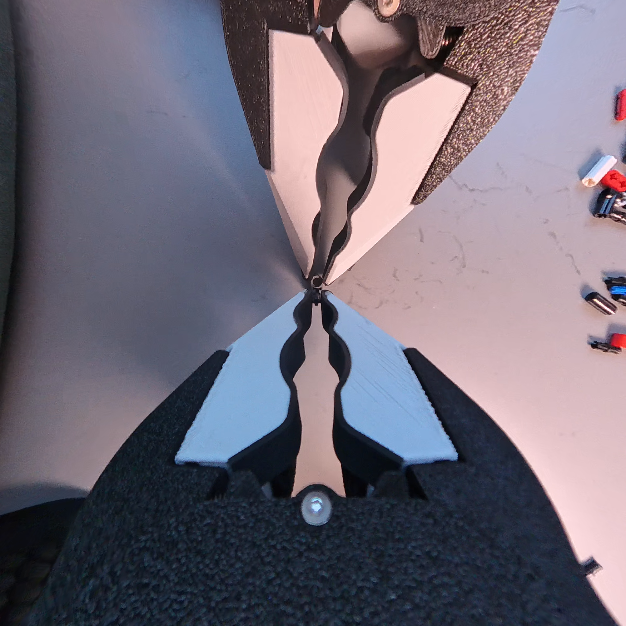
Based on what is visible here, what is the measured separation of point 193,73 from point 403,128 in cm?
13.5

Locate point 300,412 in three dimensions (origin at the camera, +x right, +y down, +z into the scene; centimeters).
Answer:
(-0.8, 6.5, 18.2)

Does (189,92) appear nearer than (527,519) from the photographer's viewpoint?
No

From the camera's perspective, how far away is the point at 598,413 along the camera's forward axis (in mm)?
182

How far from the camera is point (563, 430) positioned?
0.183 metres

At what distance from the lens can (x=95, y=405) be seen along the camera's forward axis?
181 mm

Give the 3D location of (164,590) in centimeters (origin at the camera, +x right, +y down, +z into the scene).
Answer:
(-2.2, 4.1, 4.1)

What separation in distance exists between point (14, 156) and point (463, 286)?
10.36 inches

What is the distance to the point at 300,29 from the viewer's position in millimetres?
88

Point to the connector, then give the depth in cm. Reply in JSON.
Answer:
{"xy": [316, 279], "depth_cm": 16.9}

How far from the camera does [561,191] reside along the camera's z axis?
171mm

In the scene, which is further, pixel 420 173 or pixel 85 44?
pixel 85 44

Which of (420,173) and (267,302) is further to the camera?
(267,302)

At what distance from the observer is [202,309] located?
177 mm

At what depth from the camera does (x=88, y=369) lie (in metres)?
0.180

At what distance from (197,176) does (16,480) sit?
0.223m

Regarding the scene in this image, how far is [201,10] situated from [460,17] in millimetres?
155

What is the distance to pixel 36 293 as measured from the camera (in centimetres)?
17.6
